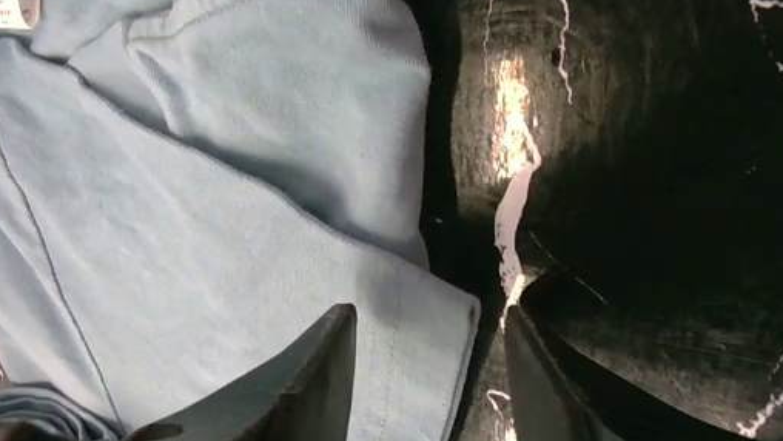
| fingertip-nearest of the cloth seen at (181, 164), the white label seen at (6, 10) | the cloth |
